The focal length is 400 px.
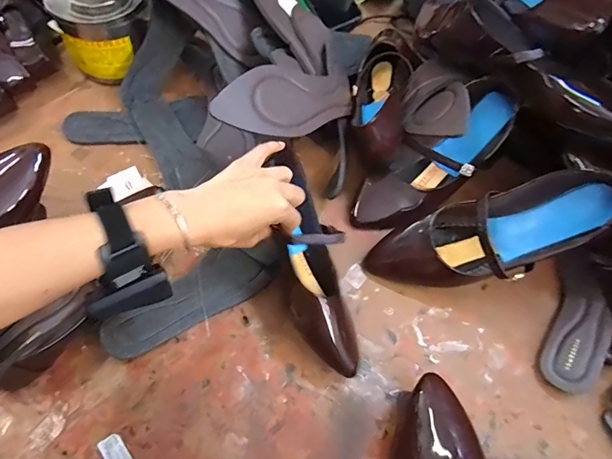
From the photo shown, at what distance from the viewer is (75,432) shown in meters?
0.373

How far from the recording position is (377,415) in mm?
423

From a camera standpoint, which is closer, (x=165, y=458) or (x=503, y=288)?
(x=165, y=458)

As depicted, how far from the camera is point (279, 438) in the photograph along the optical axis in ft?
1.306

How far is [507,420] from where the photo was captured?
0.443 meters

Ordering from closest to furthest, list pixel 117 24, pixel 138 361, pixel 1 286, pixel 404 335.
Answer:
pixel 1 286 < pixel 138 361 < pixel 404 335 < pixel 117 24

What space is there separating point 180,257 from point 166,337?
0.100 meters

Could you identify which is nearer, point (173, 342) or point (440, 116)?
point (173, 342)

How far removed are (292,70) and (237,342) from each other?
0.334m

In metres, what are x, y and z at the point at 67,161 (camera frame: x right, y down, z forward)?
(-0.332, -0.095, 0.524)

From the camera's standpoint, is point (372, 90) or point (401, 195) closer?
point (401, 195)

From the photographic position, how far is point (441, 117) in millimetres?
491

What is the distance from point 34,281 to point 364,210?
1.279ft

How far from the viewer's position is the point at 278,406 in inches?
16.23

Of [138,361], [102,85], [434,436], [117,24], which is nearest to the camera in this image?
[434,436]

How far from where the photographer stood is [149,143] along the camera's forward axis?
1.780ft

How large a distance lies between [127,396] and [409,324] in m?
0.322

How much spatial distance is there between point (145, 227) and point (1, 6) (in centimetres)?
51.6

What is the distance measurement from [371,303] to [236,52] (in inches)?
15.27

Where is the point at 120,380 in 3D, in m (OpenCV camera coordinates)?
(-0.195, 0.159, 0.400)

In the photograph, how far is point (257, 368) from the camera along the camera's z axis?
42.7 centimetres

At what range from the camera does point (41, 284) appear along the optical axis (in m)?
0.257

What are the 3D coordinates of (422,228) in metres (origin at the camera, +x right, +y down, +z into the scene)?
(0.136, -0.002, 0.481)
